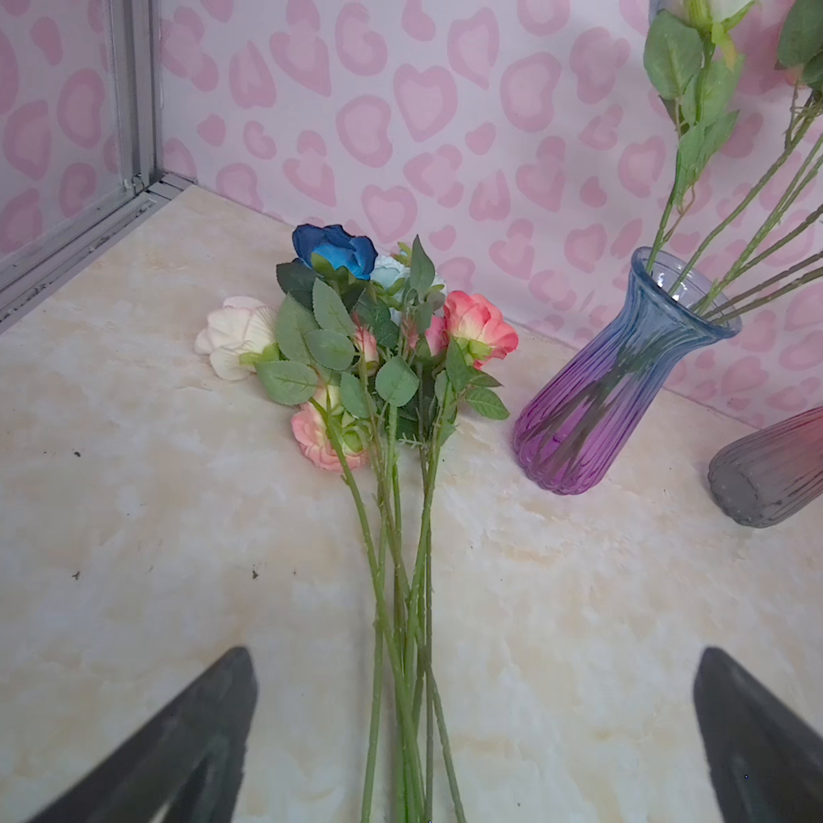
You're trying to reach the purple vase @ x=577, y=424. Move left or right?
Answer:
Right.
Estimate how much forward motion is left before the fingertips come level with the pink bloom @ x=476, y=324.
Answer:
About 400 millimeters.
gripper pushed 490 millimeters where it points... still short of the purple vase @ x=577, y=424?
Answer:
No.
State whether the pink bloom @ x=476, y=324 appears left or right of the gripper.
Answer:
Right.
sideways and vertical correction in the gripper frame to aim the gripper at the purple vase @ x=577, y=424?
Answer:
104 millimeters right, 114 millimeters down.
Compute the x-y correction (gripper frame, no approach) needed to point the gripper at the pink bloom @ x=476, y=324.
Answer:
12 millimeters right, 50 millimeters down.
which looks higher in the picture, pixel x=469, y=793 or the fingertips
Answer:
The fingertips.
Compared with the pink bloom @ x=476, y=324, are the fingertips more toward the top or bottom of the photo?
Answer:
Bottom.
